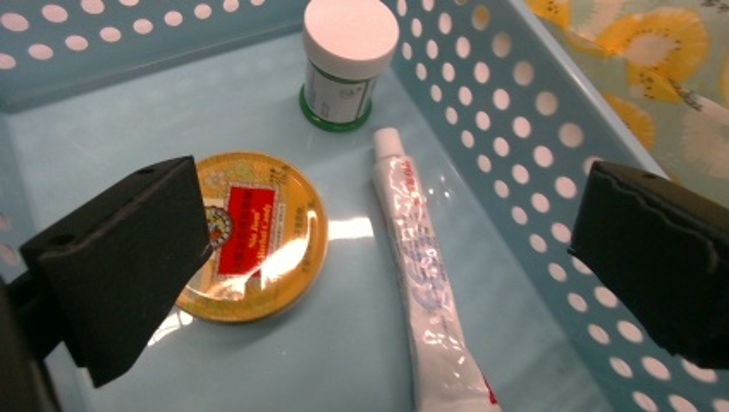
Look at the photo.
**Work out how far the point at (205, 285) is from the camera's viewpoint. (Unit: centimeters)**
I'd estimate 13.7 cm.

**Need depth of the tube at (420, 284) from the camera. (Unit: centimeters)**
Around 15.6 cm.

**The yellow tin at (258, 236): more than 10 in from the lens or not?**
no

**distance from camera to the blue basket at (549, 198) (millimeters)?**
Depth: 154 mm.

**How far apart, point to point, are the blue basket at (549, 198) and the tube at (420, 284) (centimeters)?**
They're about 6.4 cm apart.

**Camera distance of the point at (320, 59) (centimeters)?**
15.3 cm from the camera.

